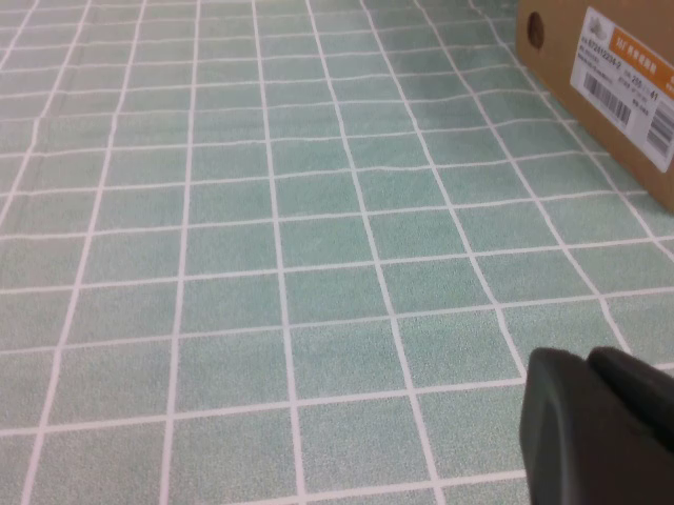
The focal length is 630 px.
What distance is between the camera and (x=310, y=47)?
19.30 inches

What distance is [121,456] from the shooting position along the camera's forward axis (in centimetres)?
23.5

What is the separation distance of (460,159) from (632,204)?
0.314 feet

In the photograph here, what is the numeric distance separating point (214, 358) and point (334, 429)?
0.201 feet

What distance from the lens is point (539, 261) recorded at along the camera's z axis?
0.310 meters

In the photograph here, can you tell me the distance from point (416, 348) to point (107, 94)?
11.65 inches

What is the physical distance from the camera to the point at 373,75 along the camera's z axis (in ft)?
1.498

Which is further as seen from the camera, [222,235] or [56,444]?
[222,235]

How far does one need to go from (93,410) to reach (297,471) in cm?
8.5

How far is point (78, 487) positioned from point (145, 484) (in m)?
0.023

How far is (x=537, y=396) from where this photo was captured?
10.8 centimetres

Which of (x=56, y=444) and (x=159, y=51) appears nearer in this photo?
(x=56, y=444)

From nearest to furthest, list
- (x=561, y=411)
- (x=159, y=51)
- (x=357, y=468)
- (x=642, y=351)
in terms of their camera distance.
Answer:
(x=561, y=411)
(x=357, y=468)
(x=642, y=351)
(x=159, y=51)

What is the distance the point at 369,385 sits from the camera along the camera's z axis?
25.7 cm

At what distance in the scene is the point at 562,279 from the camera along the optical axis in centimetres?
30.1

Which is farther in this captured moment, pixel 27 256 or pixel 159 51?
pixel 159 51

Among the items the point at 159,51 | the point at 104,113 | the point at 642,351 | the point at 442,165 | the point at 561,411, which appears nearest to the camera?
the point at 561,411

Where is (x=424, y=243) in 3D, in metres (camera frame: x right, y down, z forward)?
(0.047, -0.009, 0.321)

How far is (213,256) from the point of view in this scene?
315mm

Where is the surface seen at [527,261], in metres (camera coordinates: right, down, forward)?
(0.094, 0.000, 0.310)

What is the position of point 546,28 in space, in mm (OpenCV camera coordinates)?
(140, -153, 421)

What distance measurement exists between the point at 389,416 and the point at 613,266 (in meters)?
0.140

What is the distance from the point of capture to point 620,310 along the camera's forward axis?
285 millimetres
